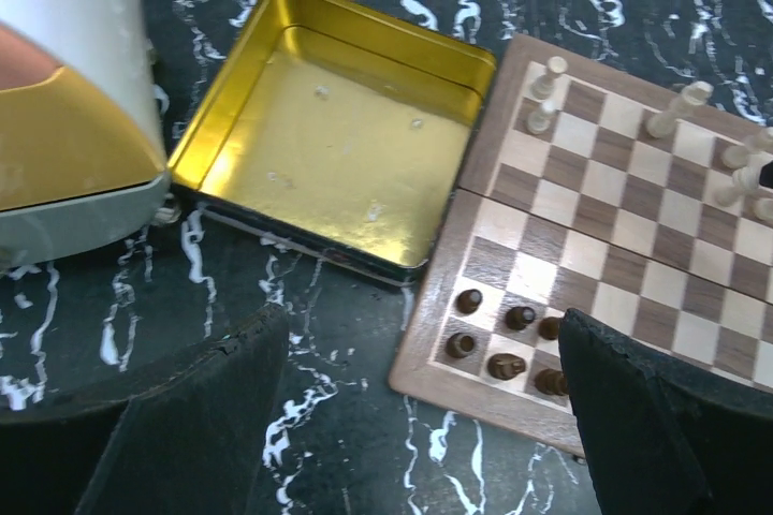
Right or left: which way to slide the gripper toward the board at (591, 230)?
Right
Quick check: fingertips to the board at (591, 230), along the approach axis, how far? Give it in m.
0.146 m
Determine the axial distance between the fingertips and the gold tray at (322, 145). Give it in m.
0.206 m
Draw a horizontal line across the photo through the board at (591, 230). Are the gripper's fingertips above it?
No
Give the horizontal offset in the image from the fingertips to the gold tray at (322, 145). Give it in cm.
Left by 7.7 cm
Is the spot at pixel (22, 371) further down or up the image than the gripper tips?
Down
